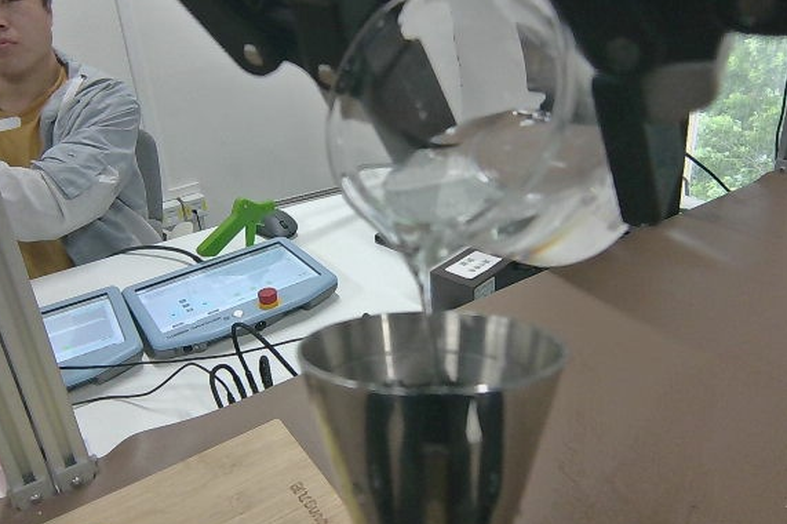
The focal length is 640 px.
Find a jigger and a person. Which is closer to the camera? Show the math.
Jigger: at (430, 440), depth ~ 9.6 cm
Person: at (37, 164), depth ~ 112.4 cm
Comparison: 9.6 < 112.4
Closer: jigger
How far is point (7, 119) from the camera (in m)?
1.195
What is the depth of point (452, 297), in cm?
93.7
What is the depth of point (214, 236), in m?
1.121
